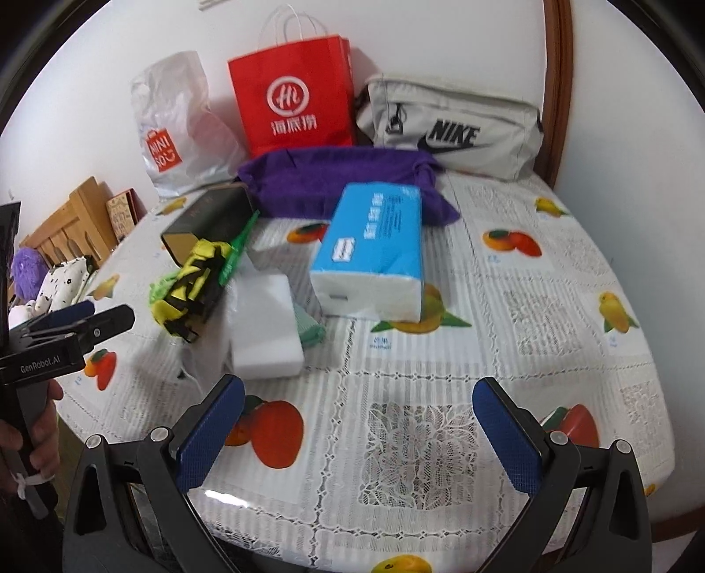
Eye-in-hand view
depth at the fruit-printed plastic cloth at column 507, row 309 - 23.4 cm.
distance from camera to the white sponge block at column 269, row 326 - 19.5 cm.
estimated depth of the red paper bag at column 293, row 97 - 41.0 cm.
